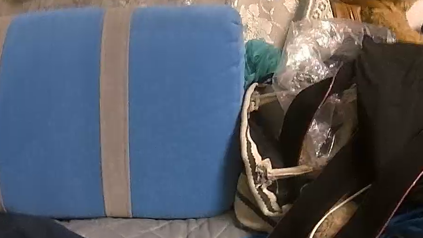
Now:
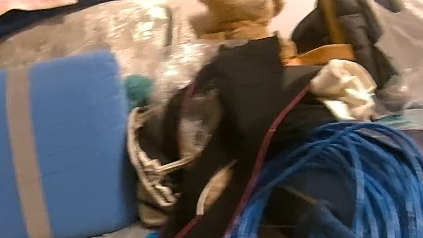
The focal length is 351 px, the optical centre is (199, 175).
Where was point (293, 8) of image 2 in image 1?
out of view
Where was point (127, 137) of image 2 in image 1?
[240, 122]
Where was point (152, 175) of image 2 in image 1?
[261, 178]
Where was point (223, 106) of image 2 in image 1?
[358, 116]
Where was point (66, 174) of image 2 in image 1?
[161, 149]
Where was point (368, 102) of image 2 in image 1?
out of view
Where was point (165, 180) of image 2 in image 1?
[275, 185]
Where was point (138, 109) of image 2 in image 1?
[256, 86]
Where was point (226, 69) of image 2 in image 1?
[372, 74]
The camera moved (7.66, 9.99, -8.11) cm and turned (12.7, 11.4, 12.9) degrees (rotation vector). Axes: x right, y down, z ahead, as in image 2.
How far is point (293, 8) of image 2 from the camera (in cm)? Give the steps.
In image 1: out of view, so can't triangulate
Estimated depth ~ 101.0 cm
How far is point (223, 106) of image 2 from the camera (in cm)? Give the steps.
In image 1: (358, 116)
Lens distortion: too large to triangulate
Estimated depth ~ 54.8 cm
